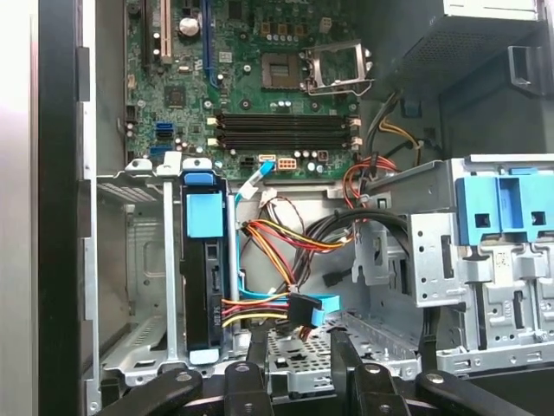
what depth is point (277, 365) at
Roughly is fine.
Around 21 centimetres.
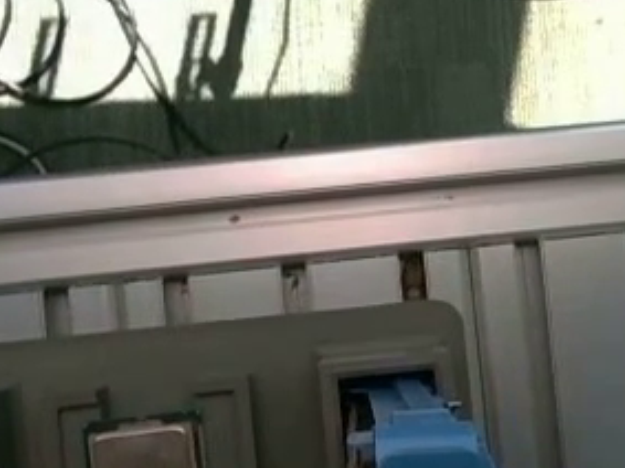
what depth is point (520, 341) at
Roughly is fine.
Around 29 centimetres.
